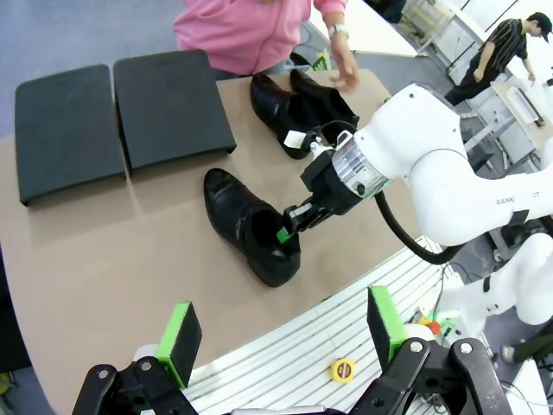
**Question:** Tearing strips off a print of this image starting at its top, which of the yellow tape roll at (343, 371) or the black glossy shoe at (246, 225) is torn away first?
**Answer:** the black glossy shoe

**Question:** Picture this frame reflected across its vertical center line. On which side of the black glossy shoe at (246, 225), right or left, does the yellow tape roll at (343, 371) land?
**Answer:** left

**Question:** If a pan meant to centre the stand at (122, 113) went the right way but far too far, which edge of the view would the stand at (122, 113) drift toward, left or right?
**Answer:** right

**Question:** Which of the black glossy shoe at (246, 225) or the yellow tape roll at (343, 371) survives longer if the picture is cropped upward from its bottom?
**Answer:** the black glossy shoe

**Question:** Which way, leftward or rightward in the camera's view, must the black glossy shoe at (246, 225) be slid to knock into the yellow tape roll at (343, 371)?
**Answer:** rightward

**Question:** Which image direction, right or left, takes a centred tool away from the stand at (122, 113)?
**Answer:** right

